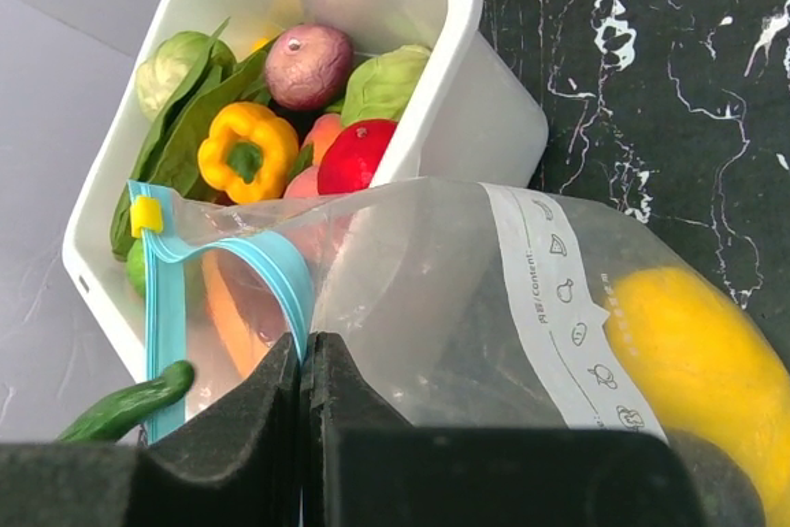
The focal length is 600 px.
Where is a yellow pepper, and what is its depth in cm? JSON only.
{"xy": [249, 148], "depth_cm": 43.8}
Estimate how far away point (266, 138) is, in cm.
43.2
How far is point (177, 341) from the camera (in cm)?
21.0
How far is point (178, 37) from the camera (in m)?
0.539
